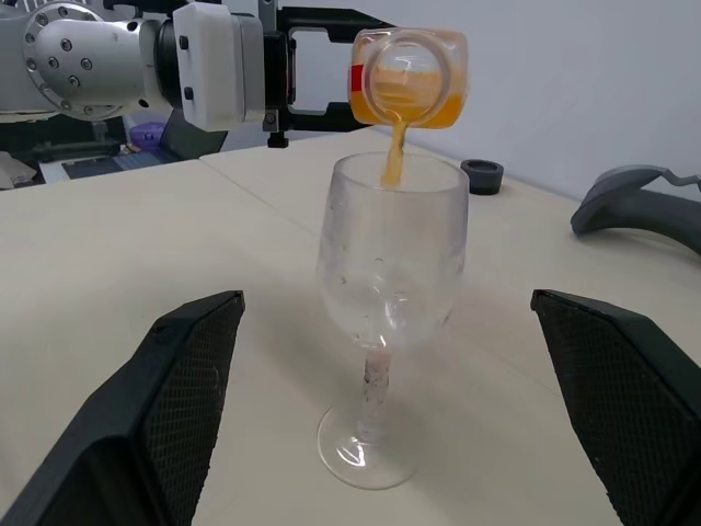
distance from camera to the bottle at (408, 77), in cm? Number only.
17.3
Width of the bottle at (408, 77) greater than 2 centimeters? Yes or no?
Yes
